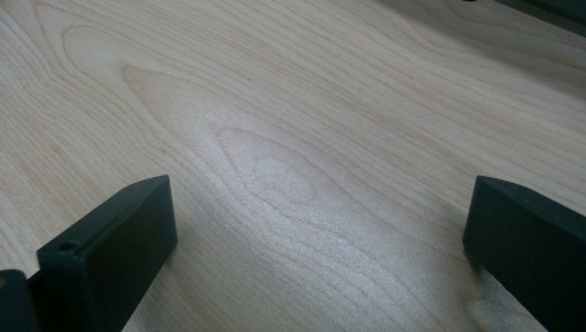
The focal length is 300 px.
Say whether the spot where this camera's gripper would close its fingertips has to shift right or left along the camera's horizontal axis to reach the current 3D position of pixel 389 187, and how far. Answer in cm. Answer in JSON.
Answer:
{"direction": "right", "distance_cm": 2.4}

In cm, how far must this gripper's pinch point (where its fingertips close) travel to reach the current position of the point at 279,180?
1.7

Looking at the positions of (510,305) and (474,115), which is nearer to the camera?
(510,305)

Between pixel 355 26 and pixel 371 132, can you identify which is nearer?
pixel 371 132

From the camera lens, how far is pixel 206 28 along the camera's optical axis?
13.5cm

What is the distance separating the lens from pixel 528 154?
105 millimetres

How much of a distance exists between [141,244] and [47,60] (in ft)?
0.365

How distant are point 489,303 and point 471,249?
1.5 cm

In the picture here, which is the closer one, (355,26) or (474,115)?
(474,115)

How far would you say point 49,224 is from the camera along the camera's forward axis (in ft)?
0.314

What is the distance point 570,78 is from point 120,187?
0.580 feet

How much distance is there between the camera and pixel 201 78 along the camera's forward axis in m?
0.122

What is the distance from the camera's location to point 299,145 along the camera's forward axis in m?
0.107

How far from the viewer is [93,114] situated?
115 mm

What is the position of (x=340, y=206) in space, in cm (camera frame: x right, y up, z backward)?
(1.6, -1.3, -9.7)

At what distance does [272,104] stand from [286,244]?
0.175 ft

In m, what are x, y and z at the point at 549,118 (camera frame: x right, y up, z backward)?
(0.097, 0.018, -0.112)

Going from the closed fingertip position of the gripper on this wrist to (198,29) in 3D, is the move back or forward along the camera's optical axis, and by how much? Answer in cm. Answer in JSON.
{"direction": "forward", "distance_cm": 2.3}

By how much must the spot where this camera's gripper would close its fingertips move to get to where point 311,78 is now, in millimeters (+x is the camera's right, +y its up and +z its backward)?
(-1, 44, -9)

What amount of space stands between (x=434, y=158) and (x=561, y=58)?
7.9 centimetres

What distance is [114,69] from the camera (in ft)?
0.409

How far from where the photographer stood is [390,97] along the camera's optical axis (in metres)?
0.117

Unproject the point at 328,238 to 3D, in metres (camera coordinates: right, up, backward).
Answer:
(0.011, -0.022, -0.093)

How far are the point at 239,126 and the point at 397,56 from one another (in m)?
0.073

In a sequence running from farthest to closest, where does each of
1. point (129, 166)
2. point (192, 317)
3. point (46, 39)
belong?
point (46, 39) → point (129, 166) → point (192, 317)

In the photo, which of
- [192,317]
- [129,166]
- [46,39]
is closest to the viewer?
[192,317]

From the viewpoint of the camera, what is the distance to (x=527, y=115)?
113mm
